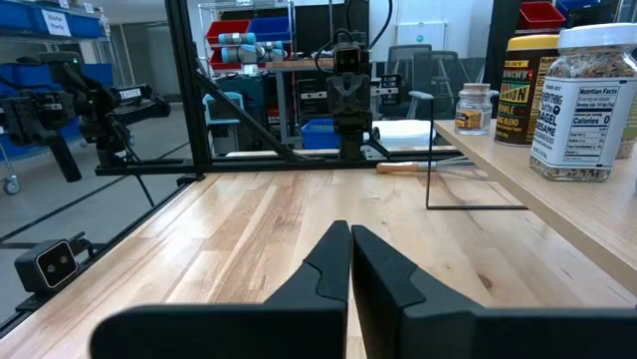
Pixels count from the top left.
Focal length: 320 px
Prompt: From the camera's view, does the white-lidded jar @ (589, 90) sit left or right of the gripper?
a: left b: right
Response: b

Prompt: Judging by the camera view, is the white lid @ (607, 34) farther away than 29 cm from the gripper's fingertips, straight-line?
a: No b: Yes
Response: a

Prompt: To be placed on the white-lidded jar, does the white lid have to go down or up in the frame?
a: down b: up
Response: a

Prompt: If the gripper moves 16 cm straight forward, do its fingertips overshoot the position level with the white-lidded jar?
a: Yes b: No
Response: a

